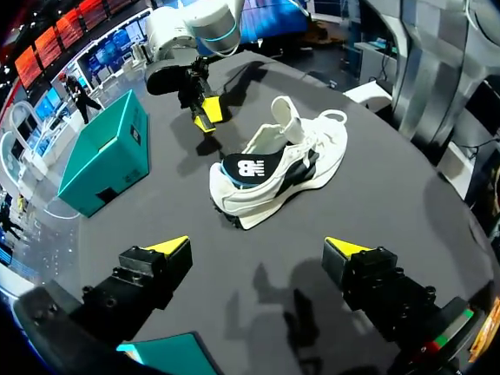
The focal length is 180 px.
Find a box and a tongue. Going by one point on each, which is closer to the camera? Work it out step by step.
Box: pixel (108, 160), depth ≈ 32.4 cm
Tongue: pixel (284, 110), depth ≈ 24.6 cm
Depths: 24.6 < 32.4
Closer to the camera: tongue
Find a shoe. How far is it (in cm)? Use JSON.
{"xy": [293, 155], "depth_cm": 25.8}
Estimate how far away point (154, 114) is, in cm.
61.8
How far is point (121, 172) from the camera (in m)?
0.366
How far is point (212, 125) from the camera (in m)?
0.292
